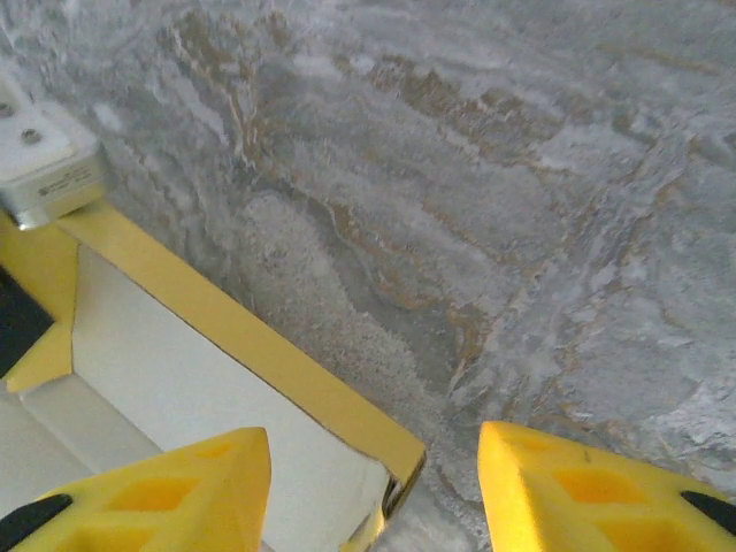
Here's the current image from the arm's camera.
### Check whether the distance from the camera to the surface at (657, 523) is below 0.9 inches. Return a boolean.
false

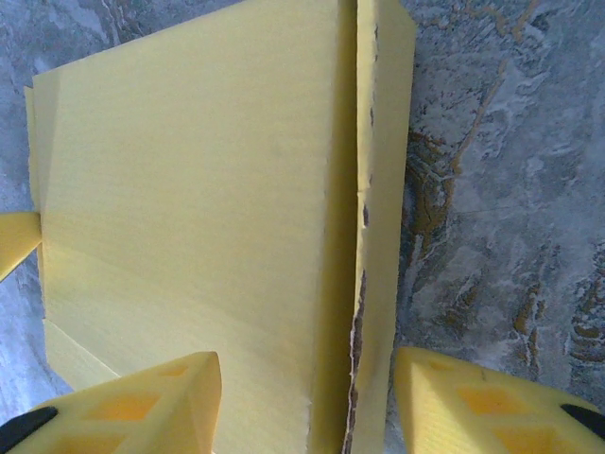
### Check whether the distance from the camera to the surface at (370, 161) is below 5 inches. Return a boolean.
true

